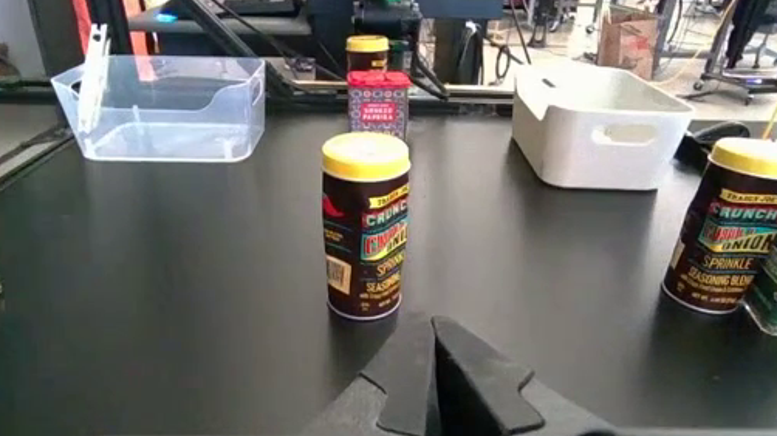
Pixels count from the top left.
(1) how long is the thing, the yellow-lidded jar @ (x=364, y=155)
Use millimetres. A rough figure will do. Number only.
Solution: 118
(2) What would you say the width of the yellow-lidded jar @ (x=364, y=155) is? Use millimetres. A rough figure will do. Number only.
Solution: 49
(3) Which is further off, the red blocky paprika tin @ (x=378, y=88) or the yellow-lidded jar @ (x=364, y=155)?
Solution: red blocky paprika tin
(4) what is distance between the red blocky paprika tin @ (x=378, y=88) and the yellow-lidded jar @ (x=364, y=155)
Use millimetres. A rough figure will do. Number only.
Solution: 297
